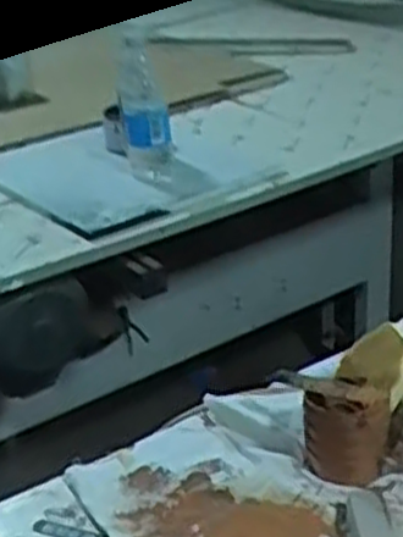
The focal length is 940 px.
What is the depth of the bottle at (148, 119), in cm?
127.3
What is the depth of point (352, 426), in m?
0.73
